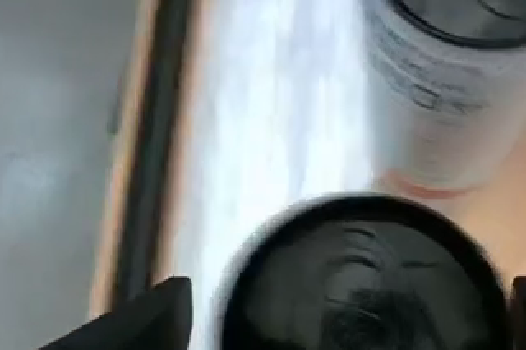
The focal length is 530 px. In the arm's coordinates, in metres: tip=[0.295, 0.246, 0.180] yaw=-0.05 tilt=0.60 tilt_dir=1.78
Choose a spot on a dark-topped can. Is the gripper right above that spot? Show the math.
Dark-topped can: pixel (362, 336)
Spot straight below the gripper: (346, 298)
Gap right in the picture: about 0.004 m
Gap up in the picture: about -0.008 m
Picture right, in the arm's axes = (cos(yaw), sin(yaw)) = (cos(-0.05), sin(-0.05)) = (0.999, -0.050)
Picture up, in the arm's axes = (-sin(yaw), cos(yaw)) = (0.050, 0.999)
Move = gap right * picture right + gap up * picture up = 0.004 * (0.999, -0.050) + (-0.008) * (0.050, 0.999) = (0.004, -0.008) m
New position = tip + move = (0.295, 0.246) + (0.004, -0.008) = (0.299, 0.238) m
Distance to move = sqrt(0.004^2 + (-0.008)^2) = 0.009 m
Lined up (within 0.02 m)? 0.009 < 0.02, so yes
